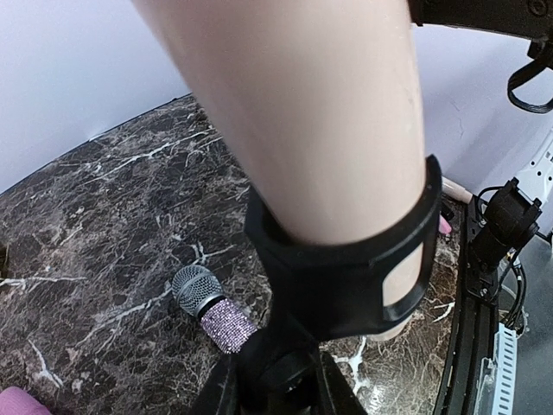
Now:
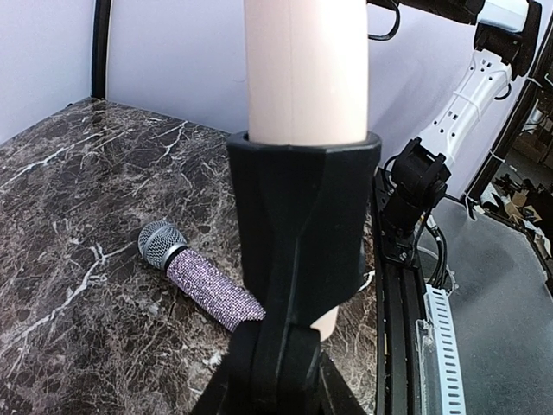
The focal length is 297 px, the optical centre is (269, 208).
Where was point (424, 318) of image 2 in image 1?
[491, 357]
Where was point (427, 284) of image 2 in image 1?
[500, 322]
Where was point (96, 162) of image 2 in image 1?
[201, 161]
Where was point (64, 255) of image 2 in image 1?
[165, 249]
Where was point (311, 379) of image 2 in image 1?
on the gripper
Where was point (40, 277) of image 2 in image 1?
[140, 266]
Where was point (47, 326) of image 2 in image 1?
[142, 313]
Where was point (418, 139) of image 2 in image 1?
[515, 180]
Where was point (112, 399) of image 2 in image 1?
[194, 387]
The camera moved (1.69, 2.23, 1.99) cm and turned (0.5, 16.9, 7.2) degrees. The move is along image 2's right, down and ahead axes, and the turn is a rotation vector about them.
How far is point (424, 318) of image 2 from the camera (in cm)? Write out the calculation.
Match in image 1: (491, 357)
Lens distortion: too large to triangulate
Depth by eye ≈ 34.0 cm
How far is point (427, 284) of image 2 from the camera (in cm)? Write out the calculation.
Match in image 1: (500, 322)
Lens distortion: too large to triangulate
Depth by eye ≈ 39.3 cm
